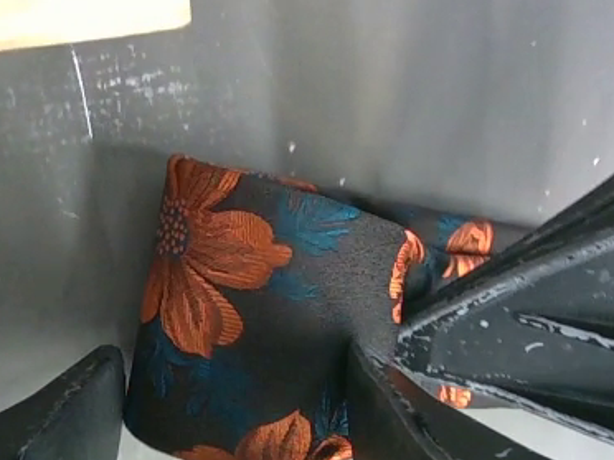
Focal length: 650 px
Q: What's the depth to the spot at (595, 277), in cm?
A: 15.5
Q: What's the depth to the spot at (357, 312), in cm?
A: 15.0
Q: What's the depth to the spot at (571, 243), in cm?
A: 15.2
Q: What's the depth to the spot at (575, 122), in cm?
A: 25.2
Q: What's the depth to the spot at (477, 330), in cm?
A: 16.7
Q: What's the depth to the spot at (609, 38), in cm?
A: 25.2
